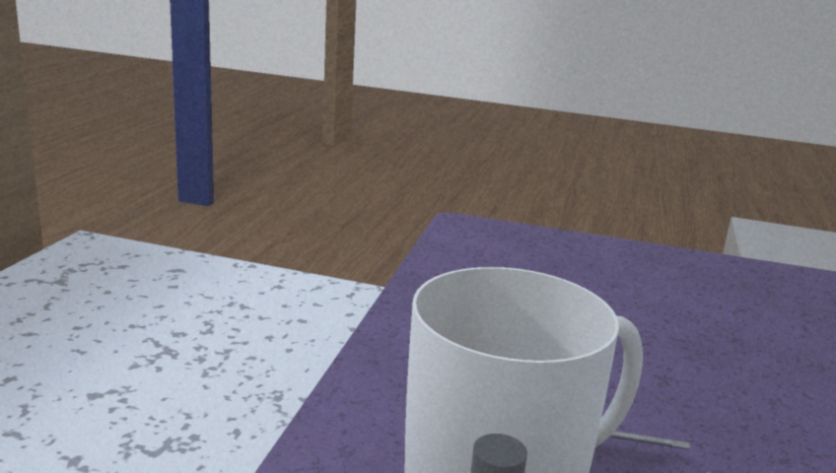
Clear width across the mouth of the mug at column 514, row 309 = 9.3 cm
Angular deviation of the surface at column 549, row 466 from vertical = 2°
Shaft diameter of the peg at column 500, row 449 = 1.9 cm
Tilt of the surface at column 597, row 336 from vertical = 0°
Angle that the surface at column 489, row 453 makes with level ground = 0°
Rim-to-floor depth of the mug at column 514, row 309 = 11.7 cm
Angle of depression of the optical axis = 22°
